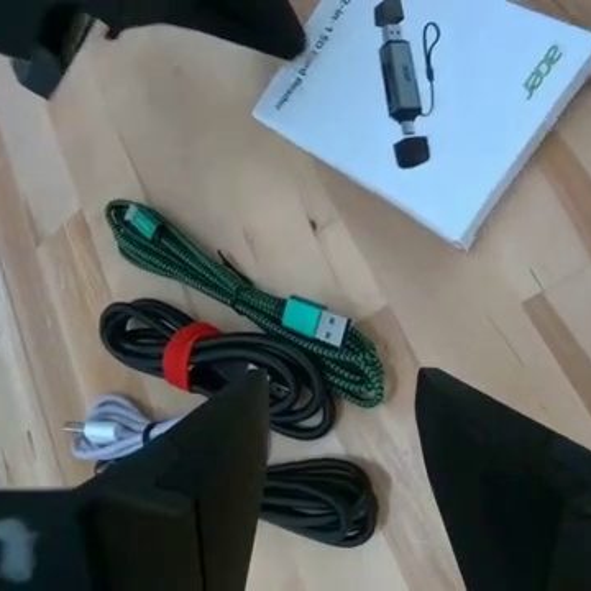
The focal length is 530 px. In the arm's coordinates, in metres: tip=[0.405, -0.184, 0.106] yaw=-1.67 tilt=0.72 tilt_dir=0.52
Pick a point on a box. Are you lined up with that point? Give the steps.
Box: pixel (421, 97)
Where the gripper would land if it went straight down: (456, 402)
Gap right in the image ≈ -0.002 m
Gap up in the image ≈ 0.118 m
Image right, in the arm's axes = (cos(yaw), sin(yaw)) = (cos(-1.67), sin(-1.67)) = (-0.099, -0.995)
Image up, in the arm's axes = (-sin(yaw), cos(yaw)) = (0.995, -0.099)
Move = gap right × image right + gap up × image up = -0.002 × (-0.099, -0.995) + 0.118 × (0.995, -0.099) = (0.118, -0.010) m
Goal = tip + move = (0.405, -0.184) + (0.118, -0.010) = (0.523, -0.194) m
Length of the move = √(0.118² + (-0.010)²) = 0.118 m
Lined up (within 0.02 m)? 0.118 ≥ 0.02, so no
